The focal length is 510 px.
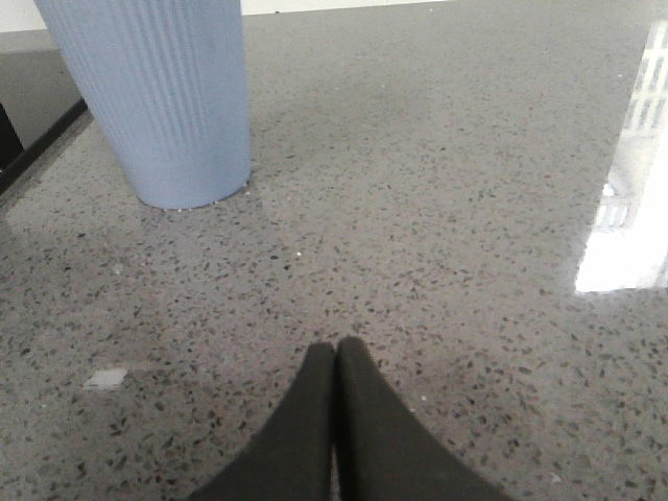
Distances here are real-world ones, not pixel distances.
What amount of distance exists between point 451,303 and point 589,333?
0.143 feet

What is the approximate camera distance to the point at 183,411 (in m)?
0.149

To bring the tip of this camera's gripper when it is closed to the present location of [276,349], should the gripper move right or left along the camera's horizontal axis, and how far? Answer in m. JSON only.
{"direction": "left", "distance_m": 0.021}

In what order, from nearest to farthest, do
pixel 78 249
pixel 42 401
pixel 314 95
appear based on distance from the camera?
pixel 42 401 → pixel 78 249 → pixel 314 95

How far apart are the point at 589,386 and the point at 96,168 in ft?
0.818

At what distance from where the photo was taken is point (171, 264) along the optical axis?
0.204 metres

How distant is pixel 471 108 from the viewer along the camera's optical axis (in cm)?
30.8

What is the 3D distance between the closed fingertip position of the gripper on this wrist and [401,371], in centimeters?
4.4

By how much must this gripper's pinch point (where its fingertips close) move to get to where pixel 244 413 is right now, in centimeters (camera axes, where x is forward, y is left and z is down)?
(3.0, 2.8, 1.8)

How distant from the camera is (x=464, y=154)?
0.262m

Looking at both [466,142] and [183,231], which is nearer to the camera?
[183,231]

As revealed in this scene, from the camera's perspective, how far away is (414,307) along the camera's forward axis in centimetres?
17.8

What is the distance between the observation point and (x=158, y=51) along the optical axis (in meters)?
0.178

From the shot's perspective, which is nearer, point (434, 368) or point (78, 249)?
point (434, 368)

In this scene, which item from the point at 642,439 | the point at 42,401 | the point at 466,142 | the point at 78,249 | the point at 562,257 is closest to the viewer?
the point at 642,439

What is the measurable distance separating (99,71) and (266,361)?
12.0 cm

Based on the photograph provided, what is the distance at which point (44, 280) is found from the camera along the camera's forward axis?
201 mm

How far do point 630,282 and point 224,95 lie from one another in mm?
170

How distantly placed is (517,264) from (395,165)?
3.52 inches

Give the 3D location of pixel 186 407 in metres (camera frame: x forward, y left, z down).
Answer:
(0.150, 0.044, 0.049)

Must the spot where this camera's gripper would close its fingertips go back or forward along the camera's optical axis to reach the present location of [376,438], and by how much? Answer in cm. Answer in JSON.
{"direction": "back", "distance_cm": 4.2}

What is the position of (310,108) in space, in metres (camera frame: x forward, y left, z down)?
(0.323, 0.017, -0.083)

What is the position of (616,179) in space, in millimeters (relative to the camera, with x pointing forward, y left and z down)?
(237, -128, -28)

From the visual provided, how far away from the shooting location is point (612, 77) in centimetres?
33.4

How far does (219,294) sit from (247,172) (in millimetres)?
83

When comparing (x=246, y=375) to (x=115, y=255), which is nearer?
(x=246, y=375)

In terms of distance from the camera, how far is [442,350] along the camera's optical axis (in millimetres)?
162
